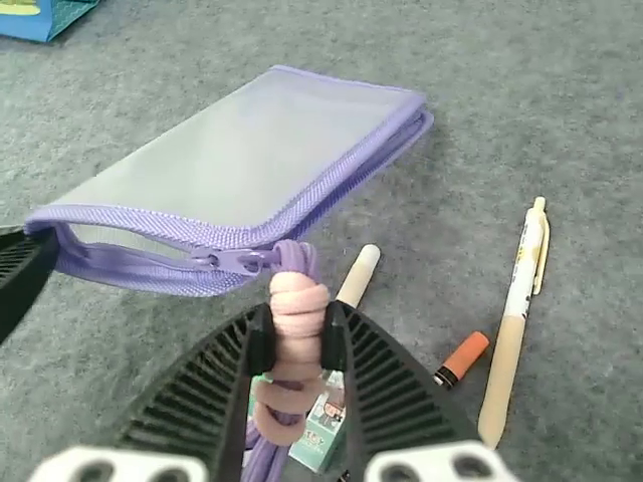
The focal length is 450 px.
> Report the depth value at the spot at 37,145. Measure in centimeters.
39.7
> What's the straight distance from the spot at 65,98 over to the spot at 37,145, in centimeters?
6.0
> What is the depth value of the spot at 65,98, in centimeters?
42.9
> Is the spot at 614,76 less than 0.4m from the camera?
yes
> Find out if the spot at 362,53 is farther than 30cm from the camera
yes
